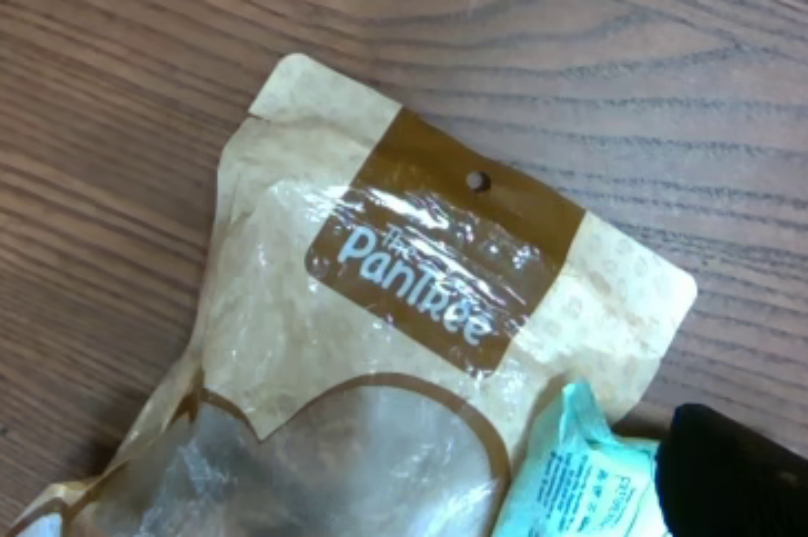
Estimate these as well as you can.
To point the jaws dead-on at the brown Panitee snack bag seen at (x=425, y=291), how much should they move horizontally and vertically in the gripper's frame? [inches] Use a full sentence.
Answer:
To center the brown Panitee snack bag seen at (x=425, y=291) on the tool axis, the gripper moves 1.4 in right and 2.3 in down.
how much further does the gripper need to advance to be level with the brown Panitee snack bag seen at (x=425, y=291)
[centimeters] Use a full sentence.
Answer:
In the gripper's forward direction, the gap from the tips to the brown Panitee snack bag seen at (x=425, y=291) measures 11.6 cm.
